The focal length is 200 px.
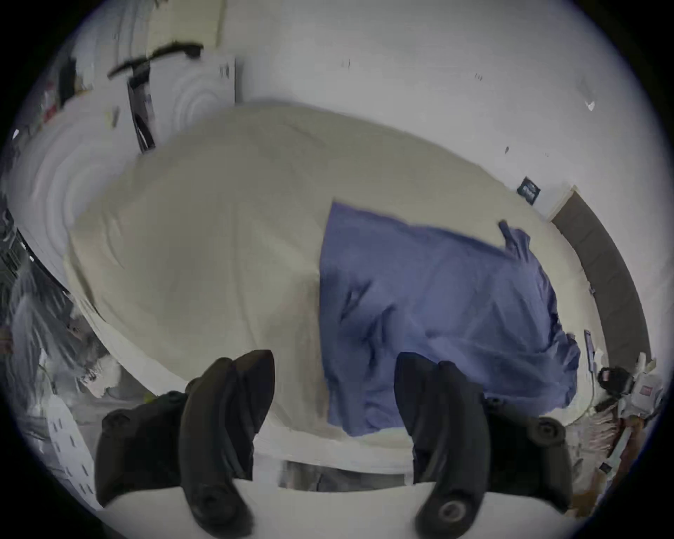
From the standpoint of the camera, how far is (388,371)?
0.642 feet

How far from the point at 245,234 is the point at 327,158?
29.1cm

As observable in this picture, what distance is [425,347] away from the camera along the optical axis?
0.719ft

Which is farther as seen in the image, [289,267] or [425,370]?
[289,267]

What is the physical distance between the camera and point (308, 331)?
0.691 ft

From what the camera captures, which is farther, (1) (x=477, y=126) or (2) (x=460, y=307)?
(1) (x=477, y=126)

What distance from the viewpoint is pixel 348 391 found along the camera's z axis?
0.592 ft

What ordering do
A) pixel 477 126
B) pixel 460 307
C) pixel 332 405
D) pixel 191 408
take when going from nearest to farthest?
pixel 191 408 → pixel 332 405 → pixel 460 307 → pixel 477 126

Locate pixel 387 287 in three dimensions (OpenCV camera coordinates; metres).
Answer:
(0.065, 0.022, 0.254)

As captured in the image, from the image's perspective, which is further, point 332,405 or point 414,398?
point 332,405

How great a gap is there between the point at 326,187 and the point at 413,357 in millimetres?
334

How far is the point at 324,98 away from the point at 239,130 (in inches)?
24.69

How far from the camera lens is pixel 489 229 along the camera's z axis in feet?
1.36

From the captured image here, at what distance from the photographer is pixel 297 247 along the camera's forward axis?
267mm

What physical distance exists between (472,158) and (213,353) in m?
1.32

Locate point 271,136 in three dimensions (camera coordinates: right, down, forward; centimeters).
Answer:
(-18.7, -38.3, 46.5)

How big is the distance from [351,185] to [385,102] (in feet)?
2.69

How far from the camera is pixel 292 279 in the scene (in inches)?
9.50

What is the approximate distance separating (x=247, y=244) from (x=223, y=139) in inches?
17.33

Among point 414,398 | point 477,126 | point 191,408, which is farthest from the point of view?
point 477,126

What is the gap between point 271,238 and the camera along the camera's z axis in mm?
268

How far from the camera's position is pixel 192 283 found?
0.701ft

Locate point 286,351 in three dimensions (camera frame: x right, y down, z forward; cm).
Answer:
(-5.3, 8.6, 19.5)
